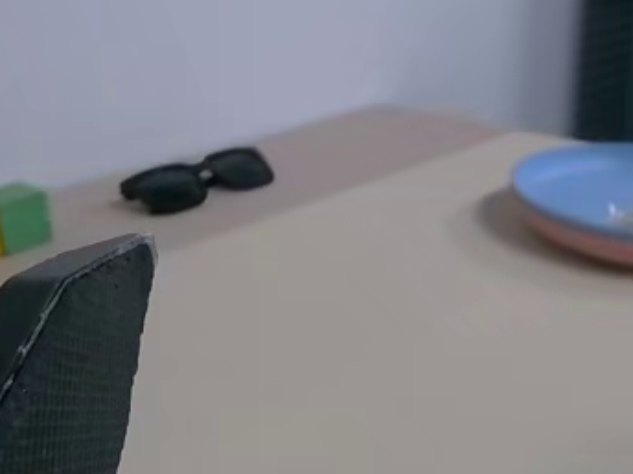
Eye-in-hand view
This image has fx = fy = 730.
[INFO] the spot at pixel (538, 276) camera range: 0.46 metres
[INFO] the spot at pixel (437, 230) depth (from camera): 0.53 metres
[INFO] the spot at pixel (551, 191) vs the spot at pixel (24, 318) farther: the spot at pixel (551, 191)
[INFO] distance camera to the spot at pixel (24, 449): 0.07 metres
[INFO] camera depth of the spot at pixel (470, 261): 0.48 metres
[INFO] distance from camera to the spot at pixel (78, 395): 0.08 metres
